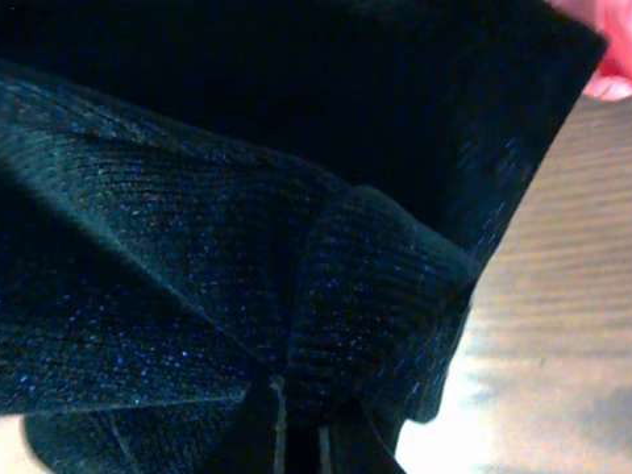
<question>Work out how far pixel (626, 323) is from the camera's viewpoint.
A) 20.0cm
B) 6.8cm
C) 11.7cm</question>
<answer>A</answer>
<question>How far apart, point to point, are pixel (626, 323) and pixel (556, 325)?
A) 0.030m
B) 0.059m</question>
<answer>A</answer>
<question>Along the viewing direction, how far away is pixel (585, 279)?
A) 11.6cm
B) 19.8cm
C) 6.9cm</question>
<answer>B</answer>
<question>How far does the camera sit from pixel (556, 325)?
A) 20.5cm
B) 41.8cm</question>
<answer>A</answer>
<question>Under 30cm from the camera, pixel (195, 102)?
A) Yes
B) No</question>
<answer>A</answer>
